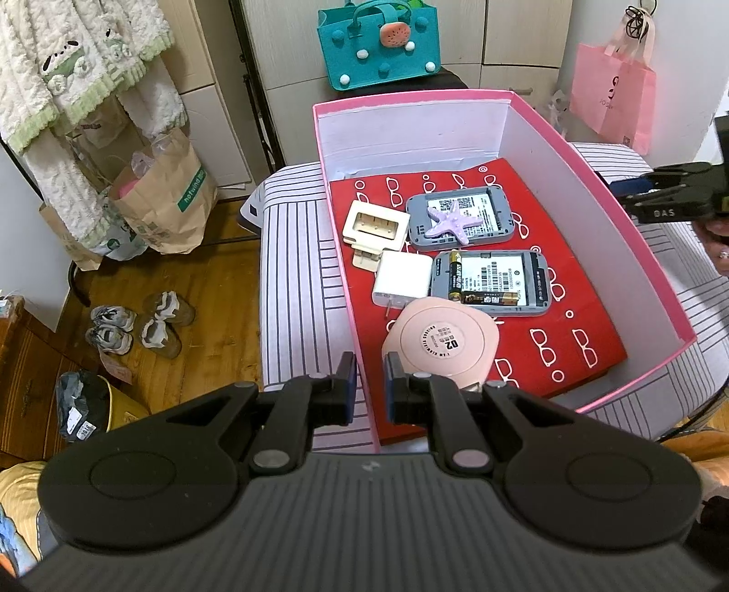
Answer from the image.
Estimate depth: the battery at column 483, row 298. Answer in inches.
9.9

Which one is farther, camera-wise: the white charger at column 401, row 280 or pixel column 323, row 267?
pixel column 323, row 267

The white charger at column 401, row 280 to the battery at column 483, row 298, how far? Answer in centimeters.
6.6

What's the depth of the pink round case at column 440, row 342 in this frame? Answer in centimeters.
21.7

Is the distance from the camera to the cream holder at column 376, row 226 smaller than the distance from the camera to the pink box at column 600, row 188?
No.

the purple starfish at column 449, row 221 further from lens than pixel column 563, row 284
Yes.

